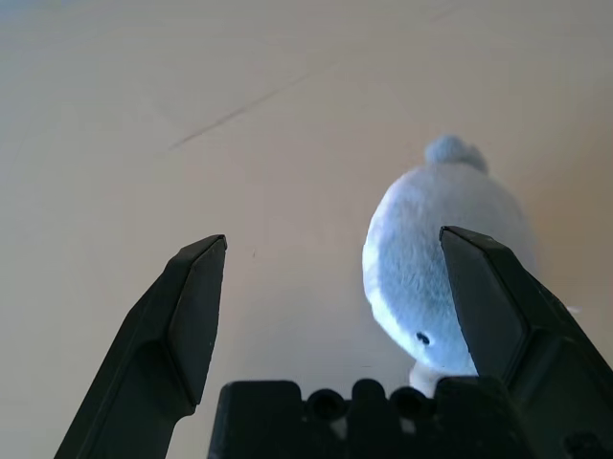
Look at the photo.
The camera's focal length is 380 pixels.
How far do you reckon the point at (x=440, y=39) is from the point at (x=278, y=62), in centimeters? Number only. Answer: 15.2
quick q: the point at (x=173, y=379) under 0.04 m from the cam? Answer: Nope
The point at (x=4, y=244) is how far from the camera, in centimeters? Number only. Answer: 28.5
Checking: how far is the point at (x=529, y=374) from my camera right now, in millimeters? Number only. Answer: 75
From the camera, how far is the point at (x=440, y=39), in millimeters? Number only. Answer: 339
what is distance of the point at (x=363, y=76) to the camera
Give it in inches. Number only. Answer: 12.9
